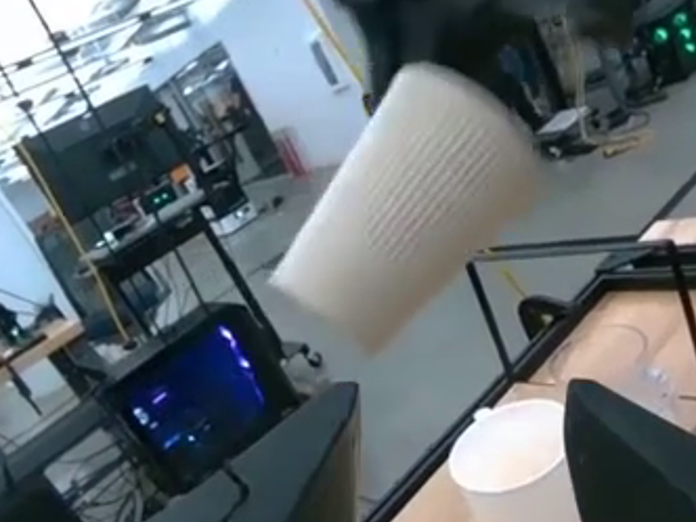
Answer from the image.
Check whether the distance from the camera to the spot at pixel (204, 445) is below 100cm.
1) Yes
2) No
2)
